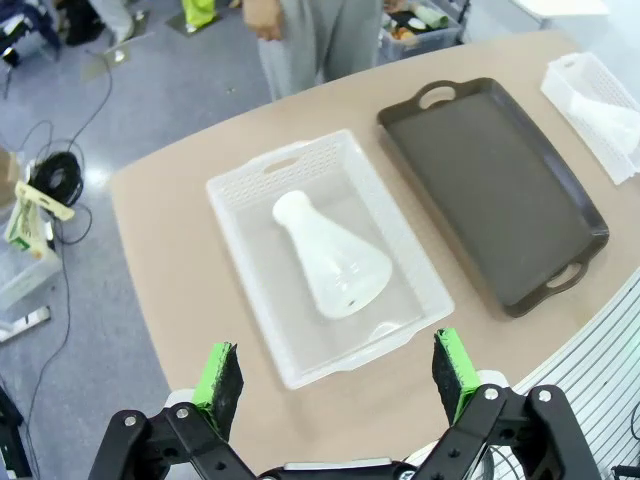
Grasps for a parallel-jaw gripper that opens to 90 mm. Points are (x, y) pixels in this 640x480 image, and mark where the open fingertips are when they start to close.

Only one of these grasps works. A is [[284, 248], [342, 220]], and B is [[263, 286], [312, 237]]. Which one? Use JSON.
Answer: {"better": "A", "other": "finger_hits_object"}

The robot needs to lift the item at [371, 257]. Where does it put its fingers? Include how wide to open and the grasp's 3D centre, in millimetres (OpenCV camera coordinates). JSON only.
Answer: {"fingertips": [[297, 275], [346, 227]], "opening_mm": 90, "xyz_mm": [3, 9, 461]}

